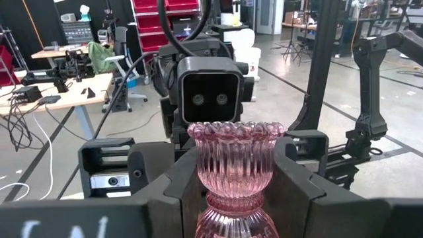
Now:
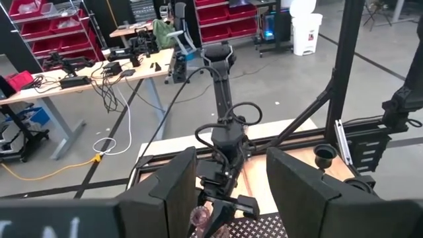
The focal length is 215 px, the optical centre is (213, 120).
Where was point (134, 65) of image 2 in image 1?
[60, 91]
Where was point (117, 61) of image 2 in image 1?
[36, 85]
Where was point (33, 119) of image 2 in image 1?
out of view
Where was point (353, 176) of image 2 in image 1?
hidden
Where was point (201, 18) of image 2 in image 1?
[144, 45]
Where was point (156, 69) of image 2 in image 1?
[89, 96]
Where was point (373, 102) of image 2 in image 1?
hidden
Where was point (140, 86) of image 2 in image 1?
[69, 117]
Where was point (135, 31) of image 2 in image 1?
[66, 53]
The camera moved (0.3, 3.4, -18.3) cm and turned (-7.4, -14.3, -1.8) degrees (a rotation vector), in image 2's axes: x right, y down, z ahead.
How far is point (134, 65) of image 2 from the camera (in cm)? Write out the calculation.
Same point in image 1: (60, 91)
Lens distortion: small
With the camera's turn undone = (60, 91) rotated by (7.4, 14.3, 1.8) degrees = (129, 64)
Parallax in x = 129 - 134 = -5 px, too small to triangulate
Depth ~ 218.0 cm
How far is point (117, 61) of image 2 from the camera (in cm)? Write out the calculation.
Same point in image 1: (36, 85)
Lens distortion: small
With the camera's turn undone = (36, 85) rotated by (7.4, 14.3, 1.8) degrees = (110, 59)
Parallax in x = 110 - 117 = -7 px, too small to triangulate
Depth ~ 217.5 cm
